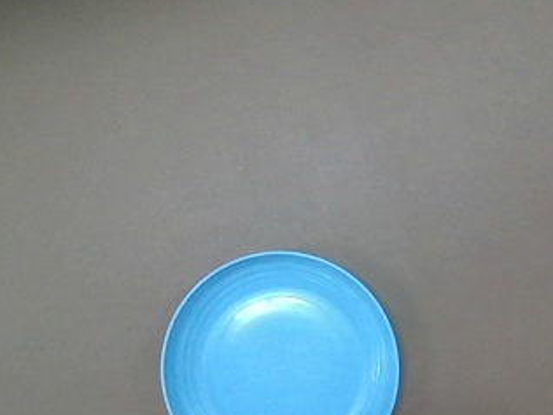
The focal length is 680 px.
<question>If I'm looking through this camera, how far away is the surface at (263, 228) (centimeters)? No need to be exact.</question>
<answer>About 59 centimeters</answer>
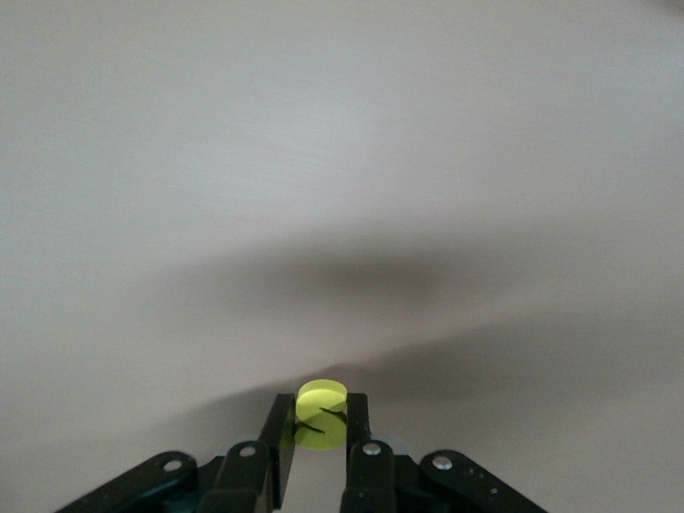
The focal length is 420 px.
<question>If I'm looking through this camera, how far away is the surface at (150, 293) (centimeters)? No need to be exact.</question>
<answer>About 18 centimeters</answer>
